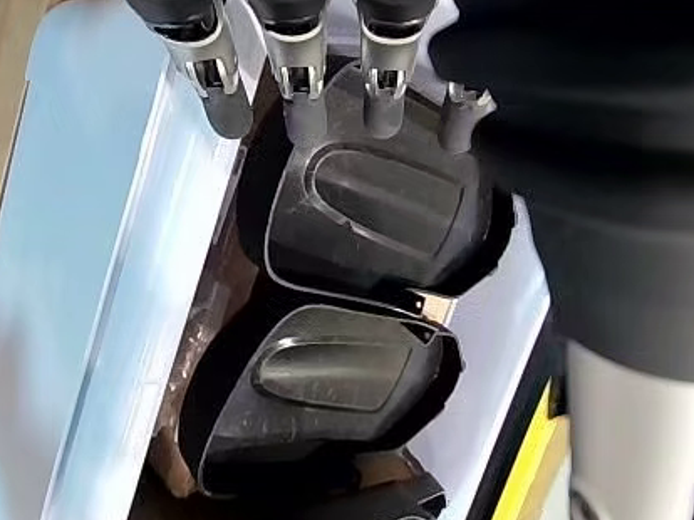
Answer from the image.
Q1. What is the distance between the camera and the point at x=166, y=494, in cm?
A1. Approximately 34.9 centimetres.

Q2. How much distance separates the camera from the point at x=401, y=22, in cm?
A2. Estimated at 12.5 centimetres.

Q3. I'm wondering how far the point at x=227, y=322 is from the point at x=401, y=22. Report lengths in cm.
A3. Roughly 21.5 centimetres.

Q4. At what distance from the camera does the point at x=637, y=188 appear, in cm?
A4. Estimated at 5.1 centimetres.

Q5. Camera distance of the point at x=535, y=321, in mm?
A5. The point at x=535, y=321 sits about 459 millimetres away.

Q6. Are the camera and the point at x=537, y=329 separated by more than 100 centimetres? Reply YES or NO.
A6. NO

